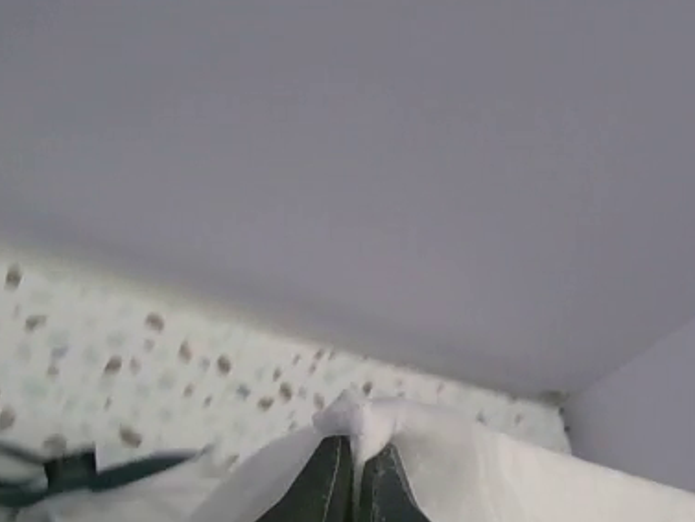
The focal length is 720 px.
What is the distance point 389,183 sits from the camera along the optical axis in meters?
0.66

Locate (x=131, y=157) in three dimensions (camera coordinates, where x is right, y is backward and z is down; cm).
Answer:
(-17.5, -61.1, -8.3)

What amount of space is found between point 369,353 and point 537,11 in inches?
17.21

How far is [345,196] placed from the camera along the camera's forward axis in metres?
0.67

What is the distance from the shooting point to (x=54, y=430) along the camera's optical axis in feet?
1.91

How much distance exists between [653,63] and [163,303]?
1.630 feet

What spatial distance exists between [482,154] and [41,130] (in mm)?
362

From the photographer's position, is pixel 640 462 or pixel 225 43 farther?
pixel 640 462

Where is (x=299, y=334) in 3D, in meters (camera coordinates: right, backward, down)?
(-0.052, -0.802, 0.083)

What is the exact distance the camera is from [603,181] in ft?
2.27

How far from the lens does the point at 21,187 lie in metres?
0.62

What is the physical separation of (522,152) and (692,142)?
0.545 feet

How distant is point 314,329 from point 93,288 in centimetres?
24.1

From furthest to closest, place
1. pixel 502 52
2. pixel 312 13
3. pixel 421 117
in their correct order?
pixel 421 117
pixel 502 52
pixel 312 13

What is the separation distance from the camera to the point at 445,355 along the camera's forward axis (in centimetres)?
90.0

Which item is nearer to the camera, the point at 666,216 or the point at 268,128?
the point at 268,128

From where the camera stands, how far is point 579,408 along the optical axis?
1.03 m

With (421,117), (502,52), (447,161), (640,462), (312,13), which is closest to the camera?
(312,13)

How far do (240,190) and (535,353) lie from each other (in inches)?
18.78

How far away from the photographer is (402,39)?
553 millimetres

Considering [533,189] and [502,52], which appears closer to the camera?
[502,52]

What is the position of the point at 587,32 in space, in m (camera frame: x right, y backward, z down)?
(0.186, -0.561, -0.176)

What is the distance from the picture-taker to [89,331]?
25.84 inches
